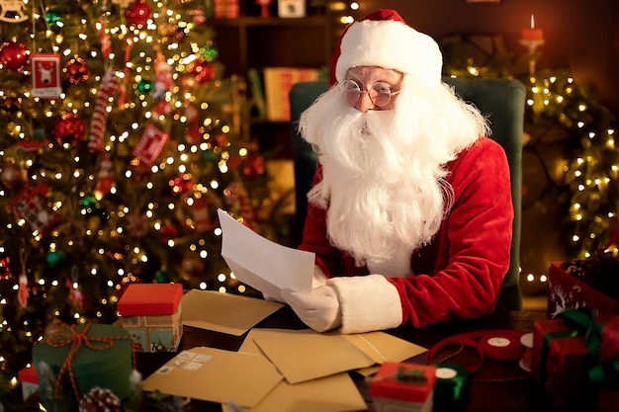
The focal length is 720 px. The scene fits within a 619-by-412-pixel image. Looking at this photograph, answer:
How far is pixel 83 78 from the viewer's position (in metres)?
2.76

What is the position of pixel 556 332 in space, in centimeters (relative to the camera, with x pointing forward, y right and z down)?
(123, 42, 22)

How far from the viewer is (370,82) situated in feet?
5.99

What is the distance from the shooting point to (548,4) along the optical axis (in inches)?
128

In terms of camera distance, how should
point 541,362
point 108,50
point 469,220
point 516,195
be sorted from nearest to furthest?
1. point 541,362
2. point 469,220
3. point 516,195
4. point 108,50

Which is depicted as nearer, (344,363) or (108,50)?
(344,363)

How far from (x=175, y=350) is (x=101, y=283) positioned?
173 centimetres

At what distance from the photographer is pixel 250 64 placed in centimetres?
453

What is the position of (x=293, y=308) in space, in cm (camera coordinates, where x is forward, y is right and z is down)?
(155, -4, 22)

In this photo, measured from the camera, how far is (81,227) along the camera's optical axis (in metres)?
2.95

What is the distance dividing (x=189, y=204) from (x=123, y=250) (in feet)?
1.14

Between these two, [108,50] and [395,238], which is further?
[108,50]

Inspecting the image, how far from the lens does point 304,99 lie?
212 centimetres

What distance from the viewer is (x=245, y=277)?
1.67 meters

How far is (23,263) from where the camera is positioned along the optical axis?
2.93 m

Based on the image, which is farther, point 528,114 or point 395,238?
point 528,114

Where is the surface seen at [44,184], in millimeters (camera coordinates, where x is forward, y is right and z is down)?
(2920, -1077, -89)

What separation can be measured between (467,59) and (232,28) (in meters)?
1.75

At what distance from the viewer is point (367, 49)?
5.98 ft

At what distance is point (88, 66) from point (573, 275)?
84.0 inches

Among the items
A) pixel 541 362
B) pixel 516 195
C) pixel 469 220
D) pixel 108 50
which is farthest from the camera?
pixel 108 50

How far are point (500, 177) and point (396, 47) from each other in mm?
418

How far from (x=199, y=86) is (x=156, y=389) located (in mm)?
2147
